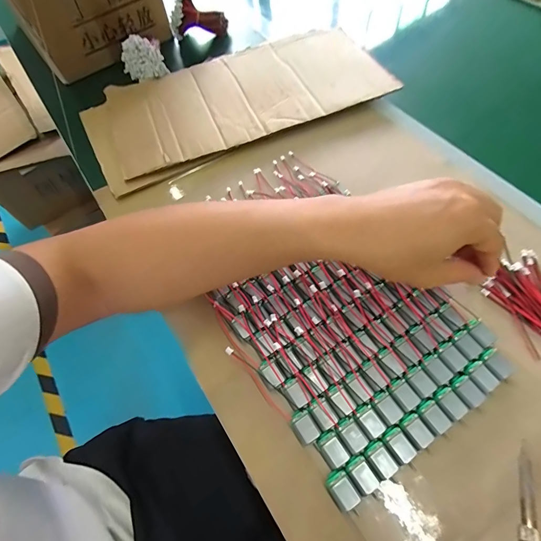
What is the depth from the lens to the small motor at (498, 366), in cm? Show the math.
Edge pixels: (484, 351), (509, 376)
Actual size across the view ≈ 3.3 cm
Size in pixels = sqrt((509 - 484)^2 + (376 - 351)^2) = 35 px
Focal length ≈ 340 px
Distance = focal length * actual size / size in pixels = 340 * 3.3 / 35 = 32.1 cm
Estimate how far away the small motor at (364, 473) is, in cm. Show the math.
Edge pixels: (351, 458), (373, 492)
Actual size across the view ≈ 3.3 cm
Size in pixels = sqrt((373 - 351)^2 + (492 - 458)^2) = 40 px
Distance = focal length * actual size / size in pixels = 340 * 3.3 / 40 = 28.1 cm
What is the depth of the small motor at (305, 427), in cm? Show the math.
Edge pixels: (294, 412), (312, 442)
Actual size across the view ≈ 3.1 cm
Size in pixels = sqrt((312 - 294)^2 + (442 - 412)^2) = 35 px
Distance = focal length * actual size / size in pixels = 340 * 3.1 / 35 = 30.1 cm
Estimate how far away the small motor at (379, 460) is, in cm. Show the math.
Edge pixels: (369, 444), (392, 476)
Actual size across the view ≈ 3.3 cm
Size in pixels = sqrt((392 - 369)^2 + (476 - 444)^2) = 39 px
Distance = focal length * actual size / size in pixels = 340 * 3.3 / 39 = 28.8 cm
